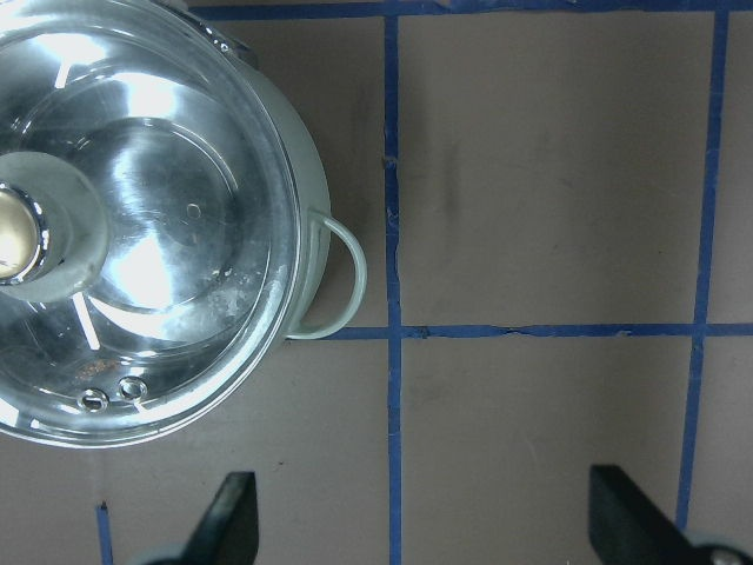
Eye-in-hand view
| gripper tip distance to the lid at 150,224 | 26.4 cm |
